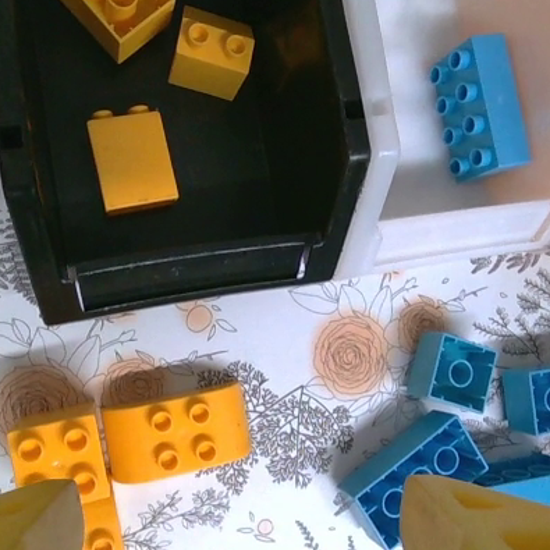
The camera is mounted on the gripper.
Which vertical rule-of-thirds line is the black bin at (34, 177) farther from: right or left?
right
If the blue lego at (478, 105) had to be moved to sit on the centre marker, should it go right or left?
left
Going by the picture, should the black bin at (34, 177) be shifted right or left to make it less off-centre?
right
